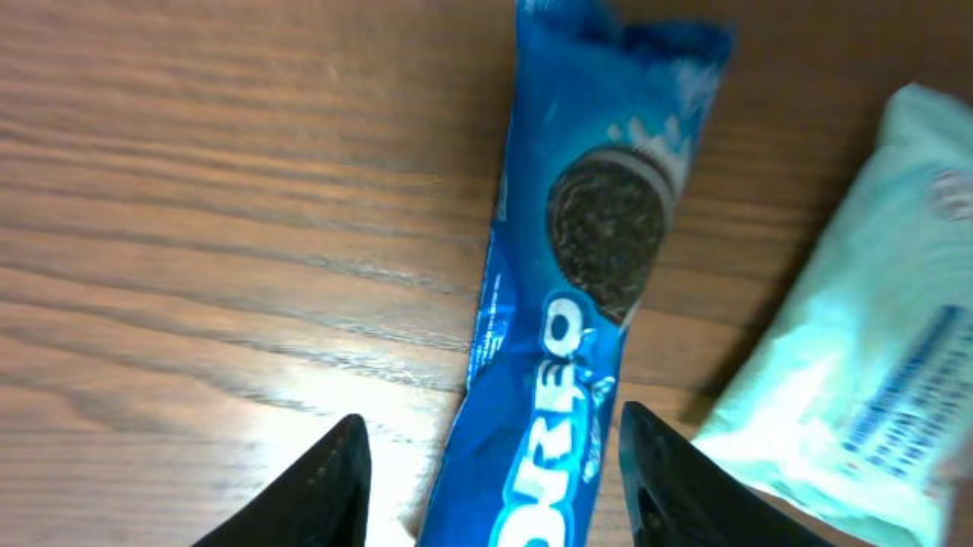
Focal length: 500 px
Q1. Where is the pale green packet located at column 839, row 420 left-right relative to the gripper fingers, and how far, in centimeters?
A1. Right: 10.6 centimeters

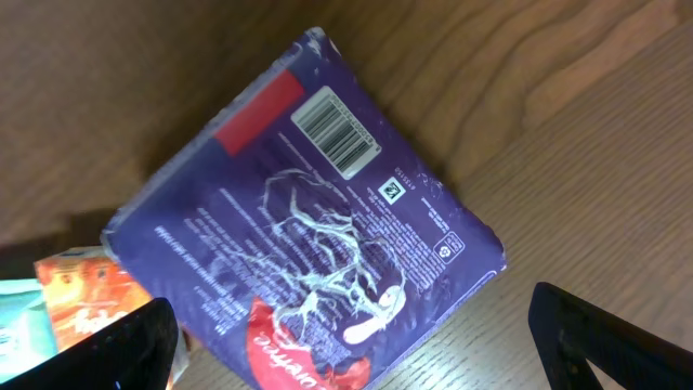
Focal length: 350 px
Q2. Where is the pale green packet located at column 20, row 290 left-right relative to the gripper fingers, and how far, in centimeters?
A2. Left: 16.5 centimeters

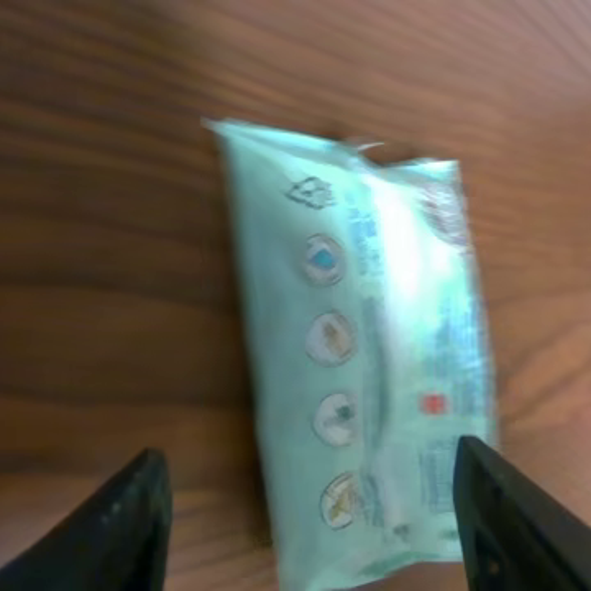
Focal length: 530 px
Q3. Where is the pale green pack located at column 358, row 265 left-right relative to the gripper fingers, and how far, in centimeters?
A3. Right: 1.5 centimeters

